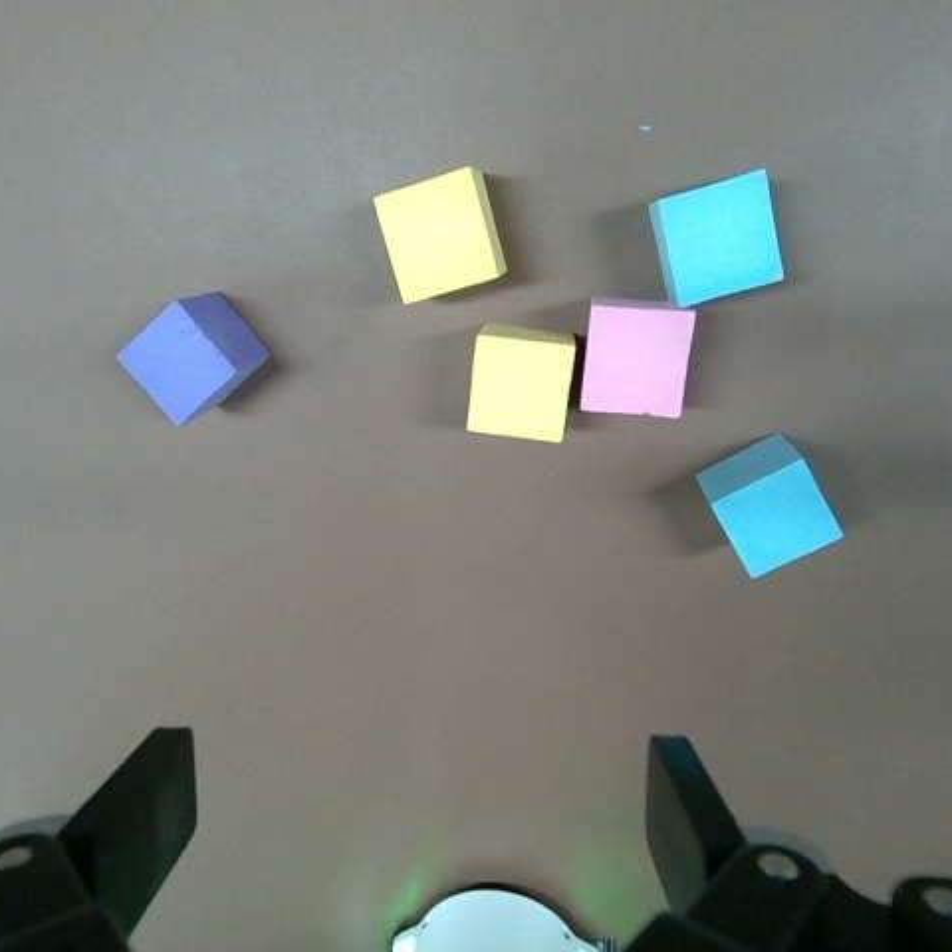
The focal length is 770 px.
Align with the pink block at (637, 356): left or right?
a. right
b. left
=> a.
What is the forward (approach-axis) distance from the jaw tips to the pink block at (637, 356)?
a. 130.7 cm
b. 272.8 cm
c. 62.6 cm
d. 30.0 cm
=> d.
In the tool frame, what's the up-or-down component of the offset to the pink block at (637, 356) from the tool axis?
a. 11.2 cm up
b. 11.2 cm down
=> a.
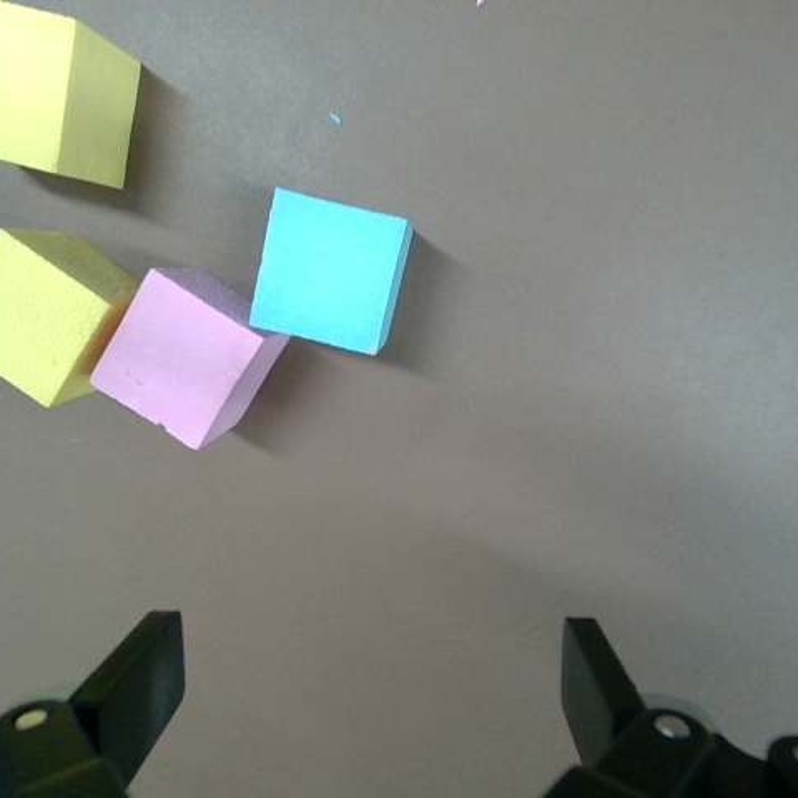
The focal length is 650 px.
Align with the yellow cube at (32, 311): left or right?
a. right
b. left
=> b.
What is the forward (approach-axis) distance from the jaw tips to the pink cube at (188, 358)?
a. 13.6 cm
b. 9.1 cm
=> a.
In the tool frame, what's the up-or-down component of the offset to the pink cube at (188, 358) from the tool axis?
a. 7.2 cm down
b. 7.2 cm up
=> b.
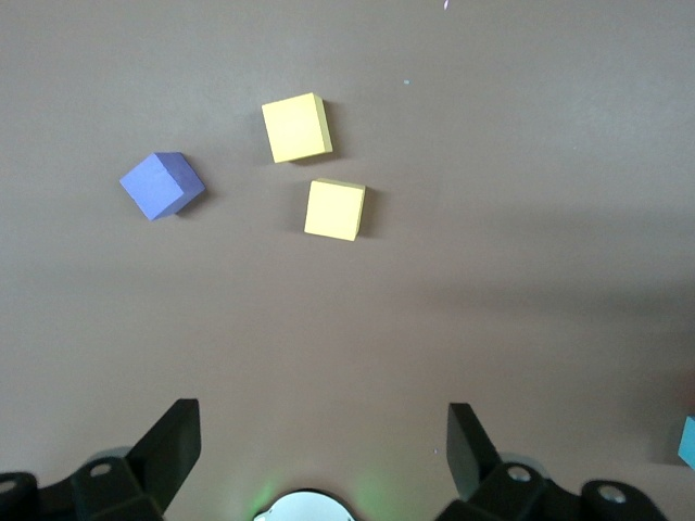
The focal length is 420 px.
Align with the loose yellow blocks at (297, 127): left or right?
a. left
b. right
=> a.
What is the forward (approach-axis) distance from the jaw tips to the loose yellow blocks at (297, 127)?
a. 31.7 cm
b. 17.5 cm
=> a.
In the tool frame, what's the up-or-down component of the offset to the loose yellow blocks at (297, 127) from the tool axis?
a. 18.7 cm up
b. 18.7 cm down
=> a.
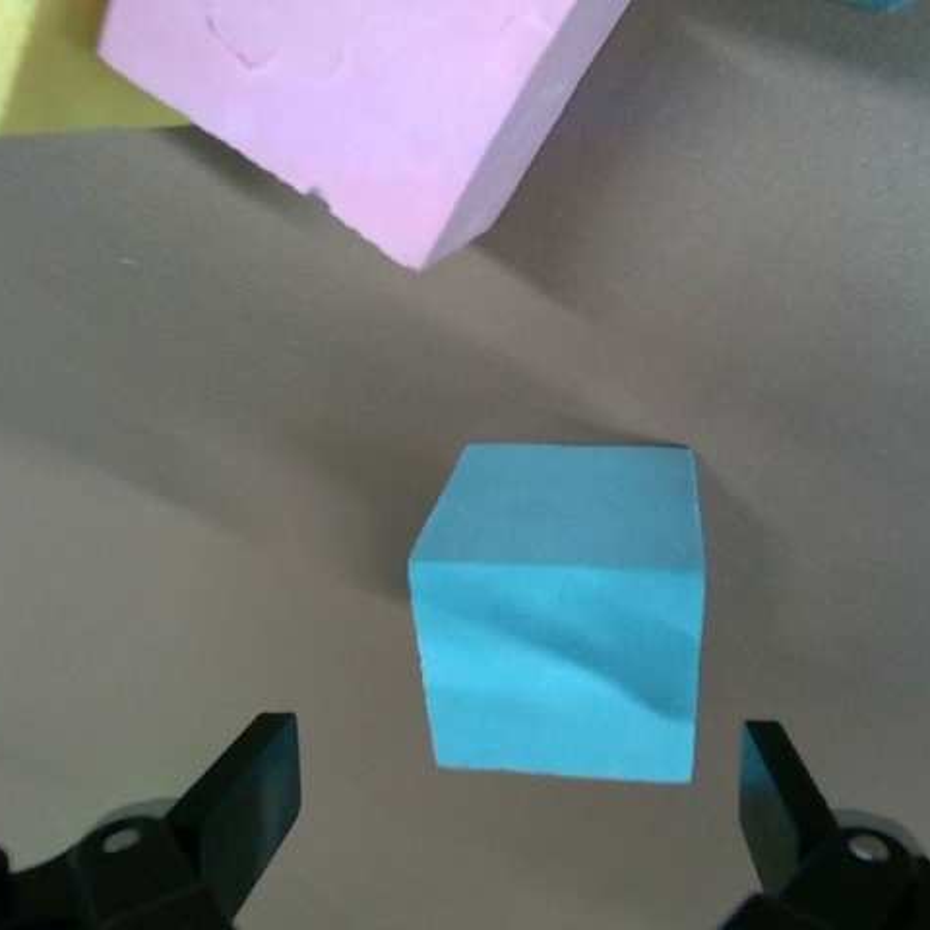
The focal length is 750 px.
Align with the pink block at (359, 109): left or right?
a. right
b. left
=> b.
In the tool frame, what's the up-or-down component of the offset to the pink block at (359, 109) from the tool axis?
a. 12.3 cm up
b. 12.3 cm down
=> a.
